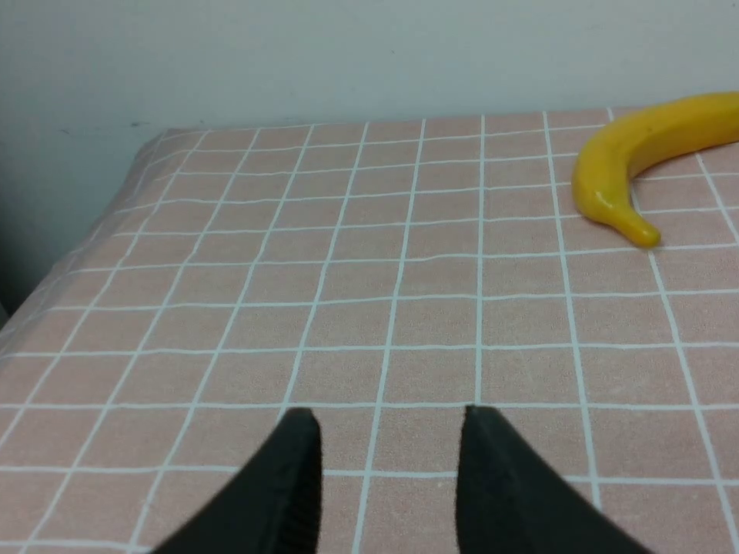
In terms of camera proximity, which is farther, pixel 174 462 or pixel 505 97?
pixel 505 97

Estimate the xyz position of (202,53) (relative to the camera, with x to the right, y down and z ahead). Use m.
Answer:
(-0.138, -0.186, 0.583)

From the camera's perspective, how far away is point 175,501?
30.4 centimetres

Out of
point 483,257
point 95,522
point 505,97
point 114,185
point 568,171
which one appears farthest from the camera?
point 114,185

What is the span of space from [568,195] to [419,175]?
10.7 centimetres

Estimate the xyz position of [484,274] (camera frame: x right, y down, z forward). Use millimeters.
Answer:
(66, -2, 400)

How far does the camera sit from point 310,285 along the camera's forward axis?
0.413 m

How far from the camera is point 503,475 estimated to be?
90 millimetres

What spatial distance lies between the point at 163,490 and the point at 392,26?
0.389 m

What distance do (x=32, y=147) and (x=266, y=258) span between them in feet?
1.179

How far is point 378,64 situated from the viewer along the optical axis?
1.859 ft

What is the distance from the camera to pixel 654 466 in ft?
0.933

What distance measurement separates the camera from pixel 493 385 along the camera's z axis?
1.087ft

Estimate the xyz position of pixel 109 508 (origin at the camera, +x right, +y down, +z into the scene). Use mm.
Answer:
(-113, 101, 304)

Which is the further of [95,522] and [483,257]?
[483,257]

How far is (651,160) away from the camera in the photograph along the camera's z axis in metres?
0.454

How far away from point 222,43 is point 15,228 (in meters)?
0.333

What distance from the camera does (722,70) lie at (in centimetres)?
52.7

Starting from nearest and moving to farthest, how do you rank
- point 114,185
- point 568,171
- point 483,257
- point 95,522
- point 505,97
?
point 95,522, point 483,257, point 568,171, point 505,97, point 114,185

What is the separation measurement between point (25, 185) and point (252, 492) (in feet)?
2.324

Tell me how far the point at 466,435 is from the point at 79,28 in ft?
1.934

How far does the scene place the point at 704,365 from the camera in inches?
12.73
